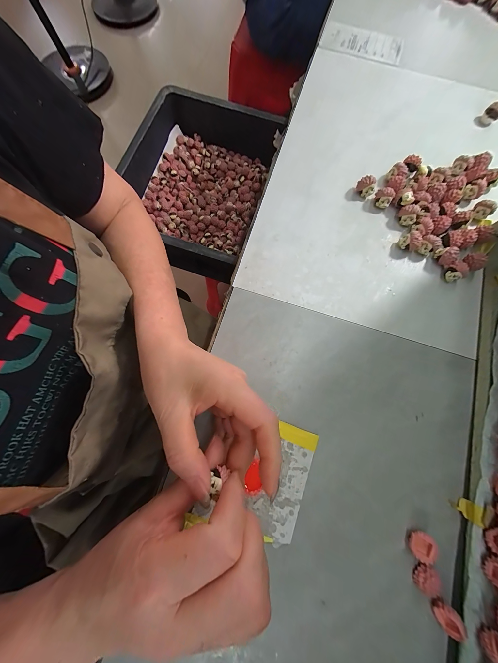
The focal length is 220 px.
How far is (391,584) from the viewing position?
0.190 meters

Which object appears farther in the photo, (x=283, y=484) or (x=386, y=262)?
(x=386, y=262)

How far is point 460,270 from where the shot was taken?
23.6 centimetres

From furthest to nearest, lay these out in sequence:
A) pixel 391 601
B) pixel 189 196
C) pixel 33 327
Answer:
pixel 189 196, pixel 391 601, pixel 33 327

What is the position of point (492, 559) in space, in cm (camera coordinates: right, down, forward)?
(19.3, 18.2, 17.7)

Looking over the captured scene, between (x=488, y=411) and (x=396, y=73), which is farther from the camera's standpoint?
(x=396, y=73)

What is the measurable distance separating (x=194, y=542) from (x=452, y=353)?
283mm

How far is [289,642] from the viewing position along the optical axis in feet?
0.583

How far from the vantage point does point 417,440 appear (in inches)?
8.49

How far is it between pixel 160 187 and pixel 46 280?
573 mm

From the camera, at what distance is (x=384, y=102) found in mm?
306

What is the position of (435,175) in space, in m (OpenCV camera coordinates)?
(0.226, -0.189, 0.268)

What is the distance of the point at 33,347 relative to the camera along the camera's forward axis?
0.158 meters

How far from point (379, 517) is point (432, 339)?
181 millimetres

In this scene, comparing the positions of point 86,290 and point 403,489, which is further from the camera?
point 403,489

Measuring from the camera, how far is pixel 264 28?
0.660m

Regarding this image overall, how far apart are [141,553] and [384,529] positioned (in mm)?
204

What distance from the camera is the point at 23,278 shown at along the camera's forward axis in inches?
5.55

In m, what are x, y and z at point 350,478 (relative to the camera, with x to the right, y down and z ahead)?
(0.094, 0.137, 0.207)

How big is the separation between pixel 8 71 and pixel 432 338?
0.400 meters

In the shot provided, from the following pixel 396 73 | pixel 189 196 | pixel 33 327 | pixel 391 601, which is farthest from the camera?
pixel 189 196

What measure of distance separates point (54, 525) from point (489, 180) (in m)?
0.671

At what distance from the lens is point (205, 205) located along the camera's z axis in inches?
22.88
